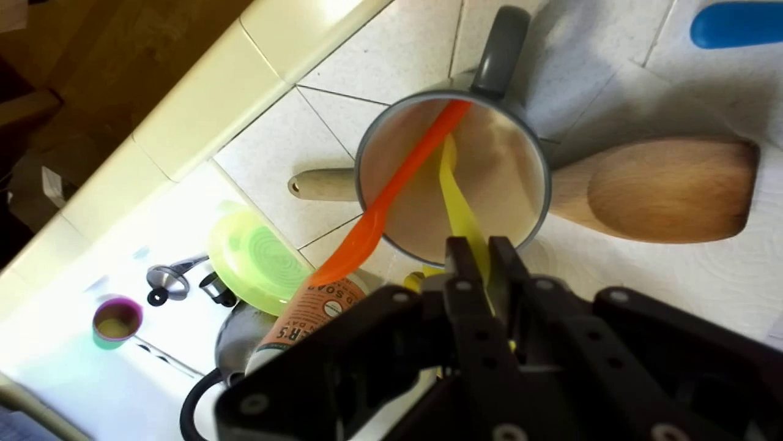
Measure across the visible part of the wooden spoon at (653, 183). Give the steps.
True size ≈ 6.2 cm
Endpoints: (653, 140), (653, 242)
Size in pixels = 242 − 140 = 102 px
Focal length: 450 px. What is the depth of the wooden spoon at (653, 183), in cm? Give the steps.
Depth = focal length × true size ÷ size in pixels = 450 × 6.2 ÷ 102 = 27.4 cm
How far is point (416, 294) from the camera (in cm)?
12.2
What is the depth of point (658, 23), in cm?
24.4
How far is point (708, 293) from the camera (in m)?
0.305
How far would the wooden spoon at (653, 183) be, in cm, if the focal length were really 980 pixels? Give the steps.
Depth = focal length × true size ÷ size in pixels = 980 × 6.2 ÷ 102 = 59.6 cm
